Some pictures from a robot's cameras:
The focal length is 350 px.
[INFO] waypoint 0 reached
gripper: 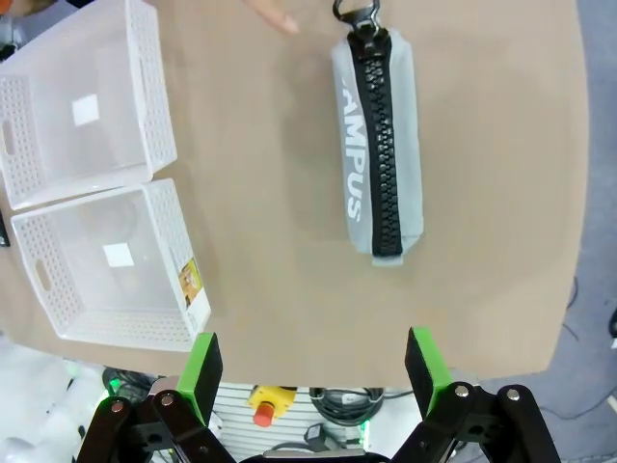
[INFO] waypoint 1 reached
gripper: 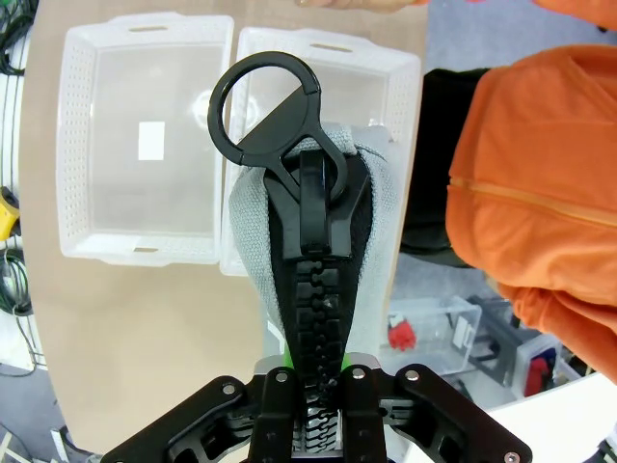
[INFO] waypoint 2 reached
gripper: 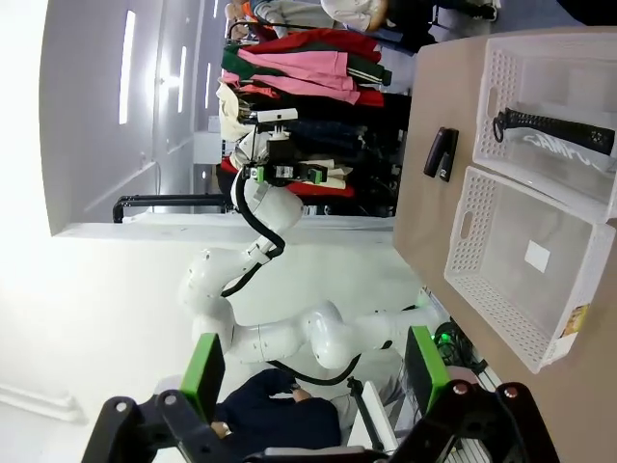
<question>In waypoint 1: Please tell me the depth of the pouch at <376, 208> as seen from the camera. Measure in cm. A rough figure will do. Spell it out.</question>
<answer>eleven centimetres</answer>
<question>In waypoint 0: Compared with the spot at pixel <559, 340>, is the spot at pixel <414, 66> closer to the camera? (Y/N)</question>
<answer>Y</answer>
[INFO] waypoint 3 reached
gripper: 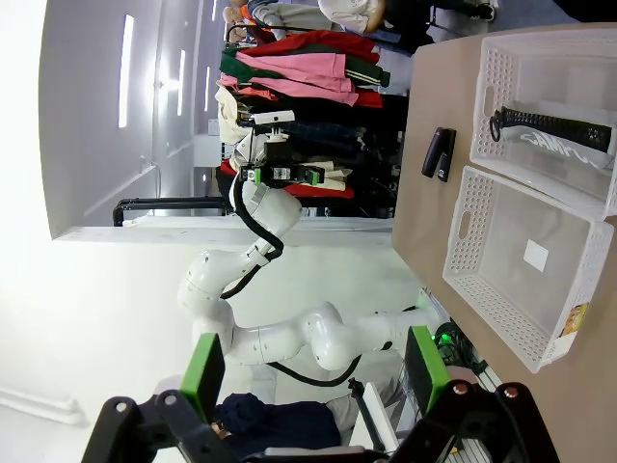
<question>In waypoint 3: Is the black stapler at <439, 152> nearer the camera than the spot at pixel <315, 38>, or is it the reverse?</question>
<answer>the black stapler at <439, 152></answer>
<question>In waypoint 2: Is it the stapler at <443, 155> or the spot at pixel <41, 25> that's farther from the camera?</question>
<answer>the spot at pixel <41, 25></answer>
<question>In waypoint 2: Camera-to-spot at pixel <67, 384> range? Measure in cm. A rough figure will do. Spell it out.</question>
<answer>two hundred seven centimetres</answer>
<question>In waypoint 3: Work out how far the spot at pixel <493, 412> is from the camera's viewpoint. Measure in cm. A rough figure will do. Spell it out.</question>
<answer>eight centimetres</answer>
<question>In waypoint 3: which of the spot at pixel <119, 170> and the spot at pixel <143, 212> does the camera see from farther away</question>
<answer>the spot at pixel <119, 170></answer>
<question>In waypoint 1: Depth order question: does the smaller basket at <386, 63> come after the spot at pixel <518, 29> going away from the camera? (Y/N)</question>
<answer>N</answer>
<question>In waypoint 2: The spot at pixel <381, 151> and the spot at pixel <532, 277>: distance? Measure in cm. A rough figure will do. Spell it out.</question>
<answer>two hundred four centimetres</answer>
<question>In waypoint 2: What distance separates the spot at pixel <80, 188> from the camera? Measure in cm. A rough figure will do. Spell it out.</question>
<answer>two hundred fourteen centimetres</answer>
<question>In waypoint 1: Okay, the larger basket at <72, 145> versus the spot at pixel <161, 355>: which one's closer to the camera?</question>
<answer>the larger basket at <72, 145></answer>
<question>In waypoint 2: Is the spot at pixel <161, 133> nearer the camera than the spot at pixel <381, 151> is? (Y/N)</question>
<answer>N</answer>
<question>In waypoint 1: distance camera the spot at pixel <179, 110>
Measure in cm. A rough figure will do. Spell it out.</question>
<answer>forty-two centimetres</answer>
